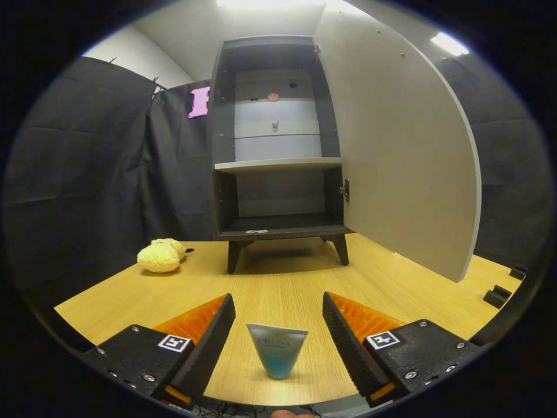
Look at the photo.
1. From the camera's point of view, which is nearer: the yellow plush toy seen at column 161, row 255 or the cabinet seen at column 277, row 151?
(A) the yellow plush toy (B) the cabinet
A
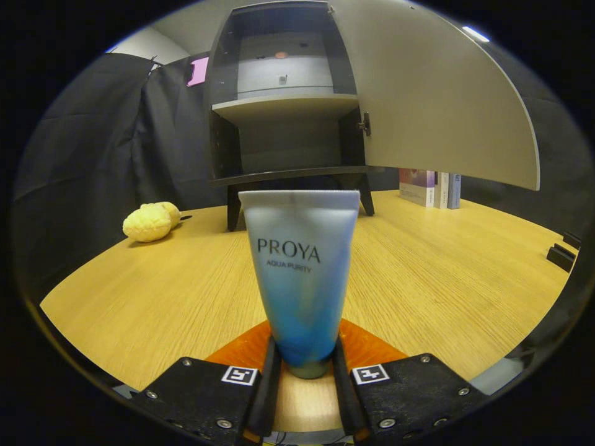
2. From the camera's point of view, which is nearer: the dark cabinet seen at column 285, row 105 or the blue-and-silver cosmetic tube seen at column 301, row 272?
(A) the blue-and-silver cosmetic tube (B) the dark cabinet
A
